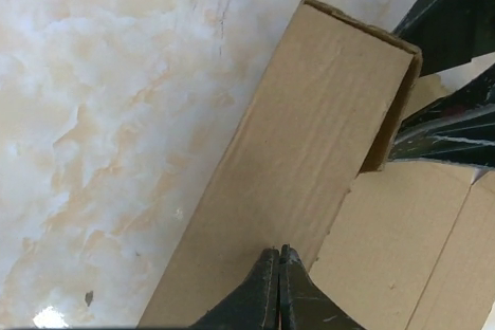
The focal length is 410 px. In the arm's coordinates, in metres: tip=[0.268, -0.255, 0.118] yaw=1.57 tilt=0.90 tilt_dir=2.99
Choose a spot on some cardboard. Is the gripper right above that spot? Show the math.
Cardboard: pixel (333, 89)
Going straight down, the gripper lands at: (250, 240)
Gap right in the picture ≈ 0.022 m
Gap up in the picture ≈ 0.064 m
Picture right, in the arm's axes = (cos(yaw), sin(yaw)) = (cos(1.57), sin(1.57)) = (0.001, 1.000)
Picture up, in the arm's axes = (-sin(yaw), cos(yaw)) = (-1.000, 0.001)
Move = gap right · picture right + gap up · picture up = 0.022 · (0.001, 1.000) + 0.064 · (-1.000, 0.001) = (-0.064, 0.022) m
New position = tip + move = (0.268, -0.255) + (-0.064, 0.022) = (0.204, -0.233) m
Distance to move = √((-0.064)² + 0.022²) = 0.068 m
Lined up (within 0.02 m)? 0.068 ≥ 0.02, so no
